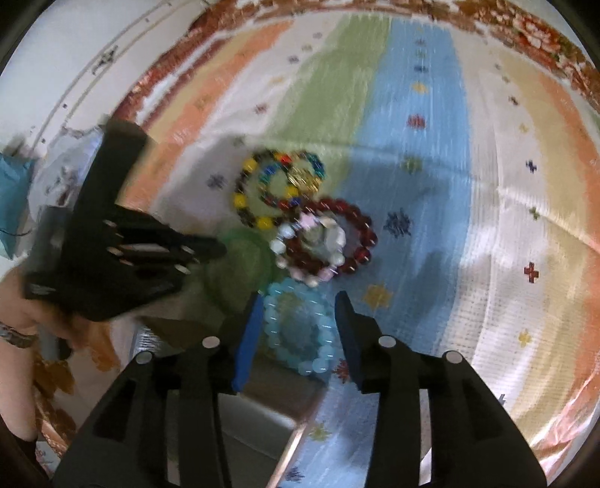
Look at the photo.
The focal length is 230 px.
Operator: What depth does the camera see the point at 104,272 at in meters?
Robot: 0.094
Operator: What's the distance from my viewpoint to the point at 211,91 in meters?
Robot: 0.316
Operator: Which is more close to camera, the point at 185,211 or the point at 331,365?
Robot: point at 331,365
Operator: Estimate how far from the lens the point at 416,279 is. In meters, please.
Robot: 0.155
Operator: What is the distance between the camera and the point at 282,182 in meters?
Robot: 0.215
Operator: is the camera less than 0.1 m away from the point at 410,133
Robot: no
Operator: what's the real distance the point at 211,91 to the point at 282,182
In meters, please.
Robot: 0.268
